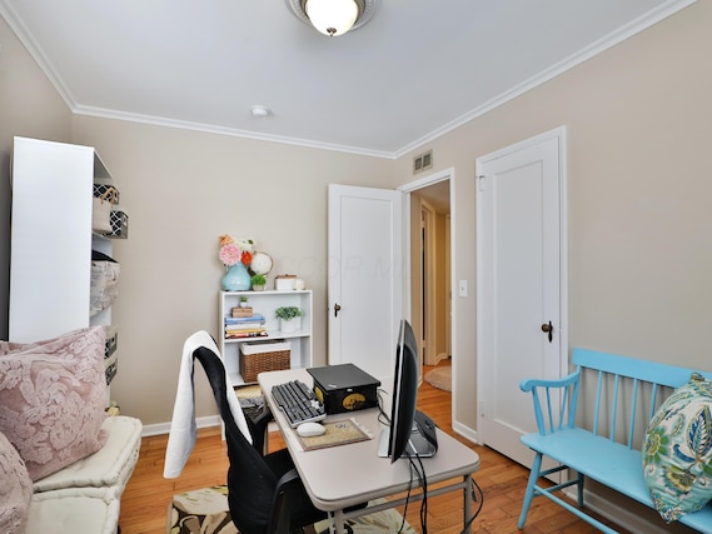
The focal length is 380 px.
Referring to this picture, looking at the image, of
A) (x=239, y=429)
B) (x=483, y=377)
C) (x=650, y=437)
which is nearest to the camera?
(x=239, y=429)

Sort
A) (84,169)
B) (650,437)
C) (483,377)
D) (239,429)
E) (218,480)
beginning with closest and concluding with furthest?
(239,429), (650,437), (84,169), (218,480), (483,377)

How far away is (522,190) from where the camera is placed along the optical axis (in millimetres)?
2513

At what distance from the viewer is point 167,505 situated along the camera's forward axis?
6.91 ft

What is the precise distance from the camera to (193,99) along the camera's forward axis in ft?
8.84

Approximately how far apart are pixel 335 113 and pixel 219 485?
8.84 ft

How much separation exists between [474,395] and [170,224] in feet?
9.18

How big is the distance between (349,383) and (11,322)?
1.59 m

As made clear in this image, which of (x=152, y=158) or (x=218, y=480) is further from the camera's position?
(x=152, y=158)

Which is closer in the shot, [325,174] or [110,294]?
[110,294]

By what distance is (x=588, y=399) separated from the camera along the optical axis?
7.00ft

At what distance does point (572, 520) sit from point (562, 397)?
2.03 feet

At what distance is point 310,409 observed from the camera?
1488mm

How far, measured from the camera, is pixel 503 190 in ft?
8.73

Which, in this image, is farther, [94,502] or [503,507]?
[503,507]

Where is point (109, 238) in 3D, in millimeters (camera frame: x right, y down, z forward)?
(-1662, -194, 2547)

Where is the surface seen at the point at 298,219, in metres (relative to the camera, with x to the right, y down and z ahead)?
(-0.54, -0.45, 3.54)

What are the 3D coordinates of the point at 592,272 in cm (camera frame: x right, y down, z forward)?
(132, 3, 212)

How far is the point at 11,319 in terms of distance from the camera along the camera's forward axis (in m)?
1.75

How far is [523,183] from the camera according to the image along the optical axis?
8.21 feet

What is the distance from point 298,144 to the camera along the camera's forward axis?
3.55 m

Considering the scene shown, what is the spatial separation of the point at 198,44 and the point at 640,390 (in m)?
2.90

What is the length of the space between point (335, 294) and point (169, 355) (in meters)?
1.48
